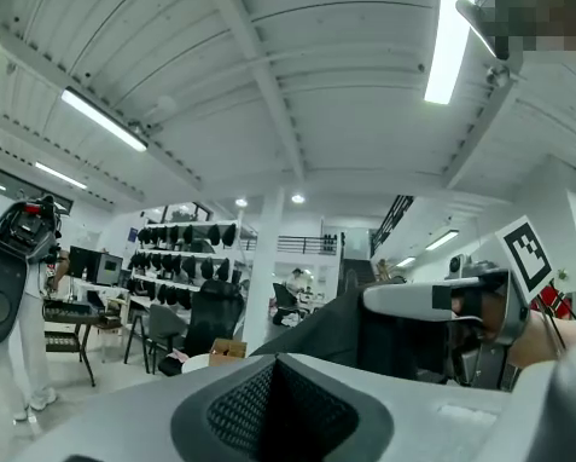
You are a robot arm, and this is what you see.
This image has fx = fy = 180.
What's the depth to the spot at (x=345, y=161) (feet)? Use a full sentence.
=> The spot at (x=345, y=161) has a depth from the camera of 8.1 feet.
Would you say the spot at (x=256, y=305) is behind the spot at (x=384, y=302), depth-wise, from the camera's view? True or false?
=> true
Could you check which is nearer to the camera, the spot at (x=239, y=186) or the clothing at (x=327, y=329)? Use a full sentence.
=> Between the spot at (x=239, y=186) and the clothing at (x=327, y=329), the lens is nearest to the clothing at (x=327, y=329).
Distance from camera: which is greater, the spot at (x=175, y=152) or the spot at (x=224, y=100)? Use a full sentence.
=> Of the spot at (x=175, y=152) and the spot at (x=224, y=100), the camera is farther from the spot at (x=175, y=152).
